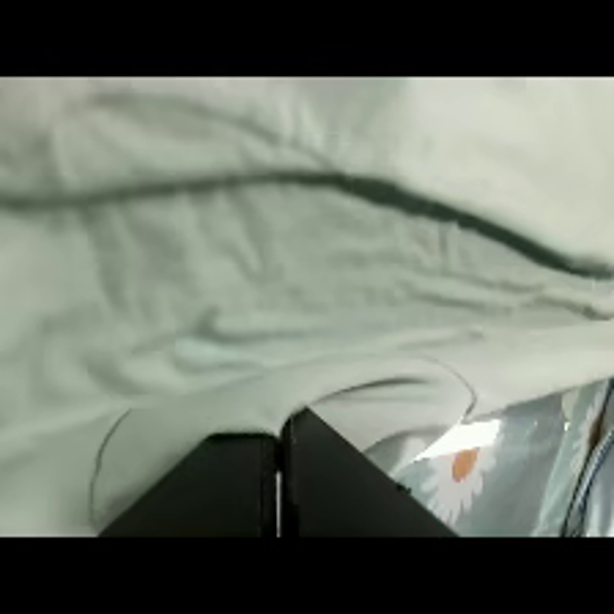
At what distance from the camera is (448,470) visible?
0.500 metres

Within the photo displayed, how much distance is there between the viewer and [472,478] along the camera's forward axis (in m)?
0.537

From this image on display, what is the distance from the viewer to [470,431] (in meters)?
0.507

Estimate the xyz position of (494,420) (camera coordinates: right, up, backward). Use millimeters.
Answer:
(169, -84, -535)

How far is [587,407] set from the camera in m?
0.685

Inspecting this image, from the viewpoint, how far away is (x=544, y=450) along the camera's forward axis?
2.083ft

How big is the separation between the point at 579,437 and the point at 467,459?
243mm

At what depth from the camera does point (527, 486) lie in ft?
2.074

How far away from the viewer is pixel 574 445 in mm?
693

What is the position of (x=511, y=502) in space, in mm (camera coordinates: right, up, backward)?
(210, -173, -615)

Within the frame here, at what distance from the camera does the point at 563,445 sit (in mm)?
667

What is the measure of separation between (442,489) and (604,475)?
381 mm

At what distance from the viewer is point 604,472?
777 mm

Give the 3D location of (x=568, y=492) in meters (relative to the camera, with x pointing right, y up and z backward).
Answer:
(0.312, -0.193, -0.727)
